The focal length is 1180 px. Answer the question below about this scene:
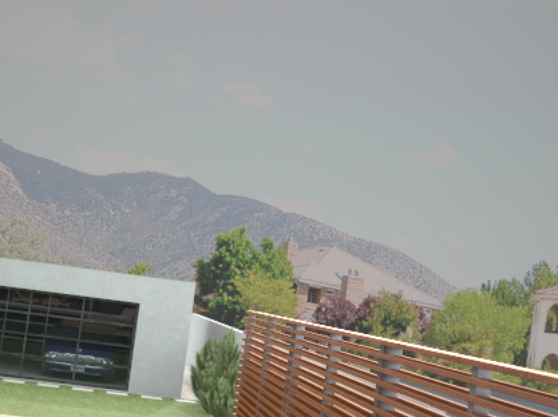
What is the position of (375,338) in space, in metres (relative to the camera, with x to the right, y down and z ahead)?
(0.63, 0.85, 7.73)

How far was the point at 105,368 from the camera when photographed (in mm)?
28142

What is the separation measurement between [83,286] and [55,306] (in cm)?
83

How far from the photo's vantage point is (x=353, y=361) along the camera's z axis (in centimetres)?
827

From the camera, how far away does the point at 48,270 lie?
27932mm

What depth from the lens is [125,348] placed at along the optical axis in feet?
92.6

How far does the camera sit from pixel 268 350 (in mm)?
12410

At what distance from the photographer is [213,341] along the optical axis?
1074 inches

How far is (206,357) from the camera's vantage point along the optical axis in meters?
27.3

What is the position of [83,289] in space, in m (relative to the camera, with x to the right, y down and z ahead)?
(-4.65, 1.93, 28.02)

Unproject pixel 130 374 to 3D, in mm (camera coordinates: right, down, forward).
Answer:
(-3541, 3964, 28063)

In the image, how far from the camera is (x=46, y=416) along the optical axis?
68.6 feet

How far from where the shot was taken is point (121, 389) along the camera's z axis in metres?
28.1
